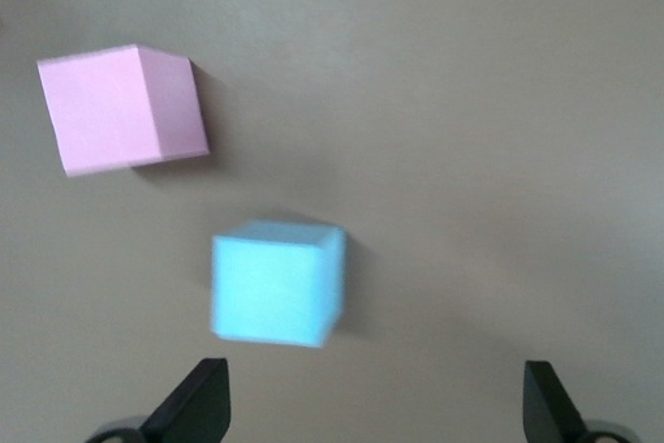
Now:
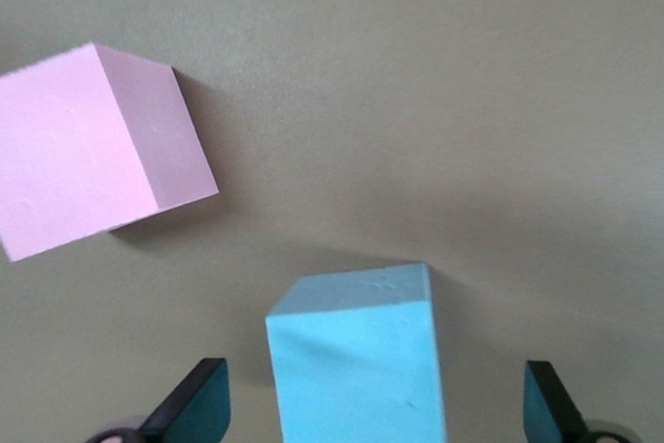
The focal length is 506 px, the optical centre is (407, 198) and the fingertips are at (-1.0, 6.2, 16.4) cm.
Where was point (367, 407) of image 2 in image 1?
[270, 308]
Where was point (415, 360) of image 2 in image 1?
[304, 284]
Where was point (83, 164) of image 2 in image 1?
[119, 121]
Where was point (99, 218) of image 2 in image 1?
[122, 155]
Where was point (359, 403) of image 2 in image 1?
[266, 304]
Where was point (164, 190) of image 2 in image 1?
[167, 145]
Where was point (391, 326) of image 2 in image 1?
[292, 258]
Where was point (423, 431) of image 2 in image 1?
[303, 331]
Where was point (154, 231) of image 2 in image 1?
[162, 172]
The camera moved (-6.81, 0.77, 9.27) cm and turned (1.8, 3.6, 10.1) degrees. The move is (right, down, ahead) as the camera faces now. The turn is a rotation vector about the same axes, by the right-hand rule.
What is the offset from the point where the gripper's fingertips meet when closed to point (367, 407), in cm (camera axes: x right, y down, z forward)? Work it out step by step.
Match in image 1: (270, 308)
Lens distortion: small
Without the rotation = (270, 308) rotated by (-1.8, -3.6, -10.1) degrees = (258, 353)
Parallax in x = 258 - 367 = -109 px
Pixels from centre = 258 - 407 = -149 px
Depth = (focal length * move right - pixels from centre * move ahead) / parallax = (506 * (-6.81) - (-149) * 9.27) / (-109) = (-3445.86 - (-1381.23)) / (-109) = -2064.63 / (-109) = 18.9 cm
Right of the camera = (x - centre x) * depth / focal length = (367 - 407) * 18.9 / 506 = -1.5 cm
Down from the camera = (y - centre y) * depth / focal length = (407 - 198) * 18.9 / 506 = 7.8 cm
Offset = (right, down, depth) - fingertips = (-1.5, 7.8, 18.9) - (-1.0, 6.2, 16.4) = (-0.5, 1.6, 2.5) cm
Between the fingers? no
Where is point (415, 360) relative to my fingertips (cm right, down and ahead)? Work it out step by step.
Match in image 1: (304, 284)
Lens distortion: small
Without the rotation = (304, 284) rotated by (-1.8, -3.6, -10.1) degrees = (288, 322)
Parallax in x = 288 - 415 = -127 px
Pixels from centre = 288 - 407 = -119 px
Depth = (focal length * move right - pixels from centre * move ahead) / parallax = (506 * (-6.81) - (-119) * 9.27) / (-127) = (-3445.86 - (-1103.13)) / (-127) = -2342.73 / (-127) = 18.4 cm
Right of the camera = (x - centre x) * depth / focal length = (415 - 407) * 18.4 / 506 = 0.3 cm
Down from the camera = (y - centre y) * depth / focal length = (360 - 198) * 18.4 / 506 = 5.9 cm
Offset = (right, down, depth) - fingertips = (0.3, 5.9, 18.4) - (-1.0, 6.2, 16.4) = (1.3, -0.3, 2.0) cm
Between the fingers? no
